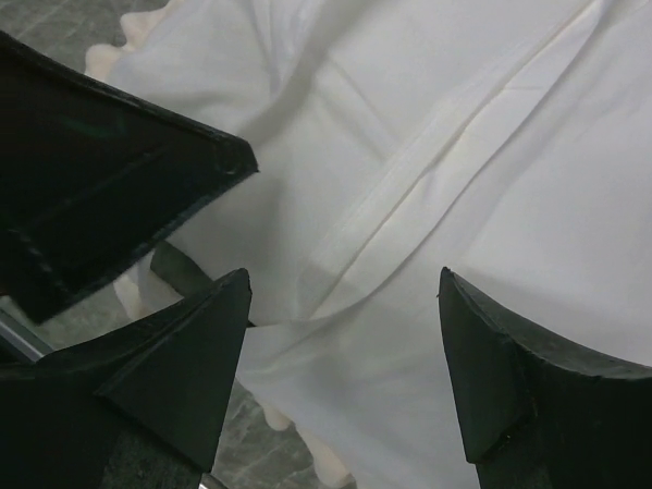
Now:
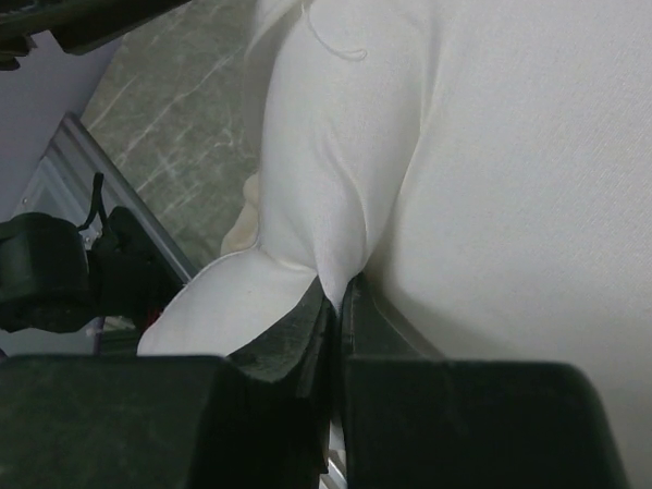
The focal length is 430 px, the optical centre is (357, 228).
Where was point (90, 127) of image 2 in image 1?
out of view
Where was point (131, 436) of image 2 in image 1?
on the gripper
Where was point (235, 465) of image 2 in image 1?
on the gripper
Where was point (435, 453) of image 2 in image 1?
on the gripper
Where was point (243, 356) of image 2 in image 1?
on the gripper
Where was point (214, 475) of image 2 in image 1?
on the gripper
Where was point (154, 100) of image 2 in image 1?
out of view
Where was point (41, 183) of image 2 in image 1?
out of view
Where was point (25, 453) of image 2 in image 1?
on the gripper
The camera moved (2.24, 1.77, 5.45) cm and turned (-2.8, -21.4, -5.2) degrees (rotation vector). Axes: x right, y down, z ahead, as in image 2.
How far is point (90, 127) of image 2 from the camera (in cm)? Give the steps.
Same point in image 1: out of view, so can't triangulate
Depth ≈ 54.2 cm
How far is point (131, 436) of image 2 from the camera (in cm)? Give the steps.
Same point in image 1: it moves with the camera, so can't triangulate
Depth ≈ 3.0 cm
